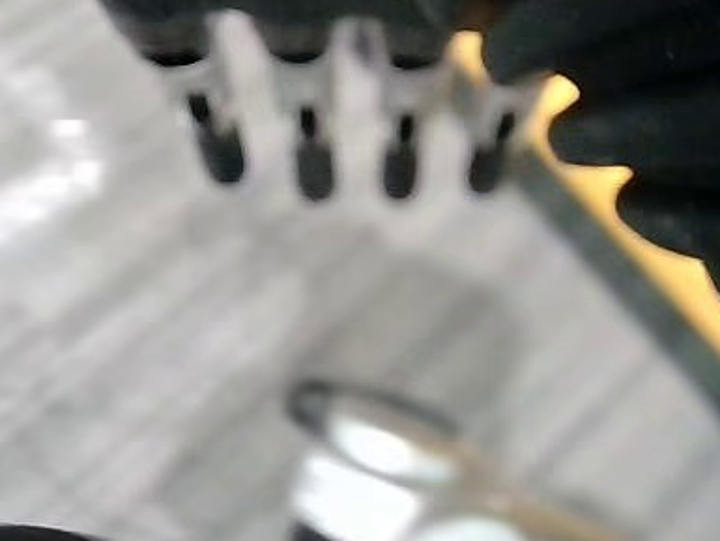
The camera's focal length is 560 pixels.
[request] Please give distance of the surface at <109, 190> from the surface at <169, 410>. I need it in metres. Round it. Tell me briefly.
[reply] 0.24 meters
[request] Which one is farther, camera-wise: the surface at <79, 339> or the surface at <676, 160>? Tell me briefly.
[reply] The farther one is the surface at <79, 339>.
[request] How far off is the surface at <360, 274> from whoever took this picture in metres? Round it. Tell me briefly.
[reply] The surface at <360, 274> sits about 0.60 meters away.
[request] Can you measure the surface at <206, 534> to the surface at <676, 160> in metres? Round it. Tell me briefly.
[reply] It comes to 0.55 meters.
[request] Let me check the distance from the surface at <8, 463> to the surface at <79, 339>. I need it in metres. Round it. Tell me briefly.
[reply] Somewhere around 0.13 meters.
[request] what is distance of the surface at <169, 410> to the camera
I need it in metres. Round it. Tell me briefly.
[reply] 0.54 meters from the camera.
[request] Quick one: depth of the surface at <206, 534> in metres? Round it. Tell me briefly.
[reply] It's about 0.52 meters away.
